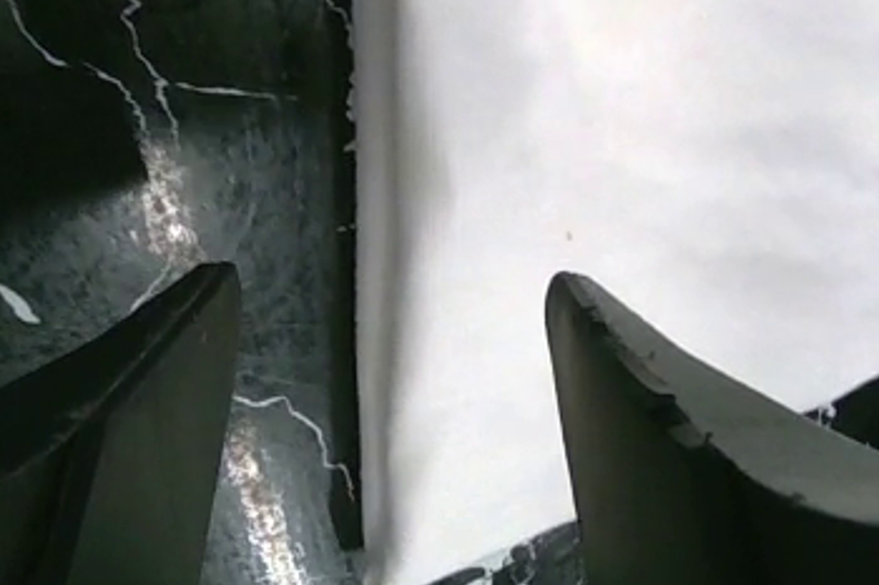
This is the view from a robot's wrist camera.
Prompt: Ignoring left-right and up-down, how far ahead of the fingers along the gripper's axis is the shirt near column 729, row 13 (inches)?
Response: 2.8 in forward.

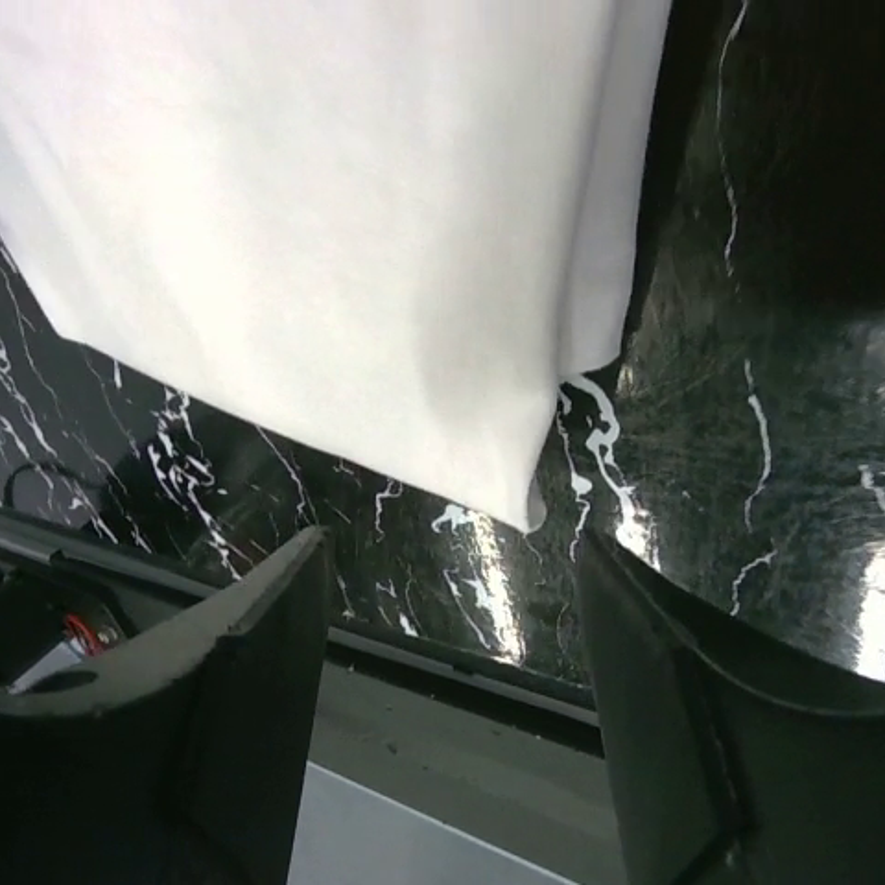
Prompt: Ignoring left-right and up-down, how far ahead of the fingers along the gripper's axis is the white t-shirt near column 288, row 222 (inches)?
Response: 3.2 in forward.

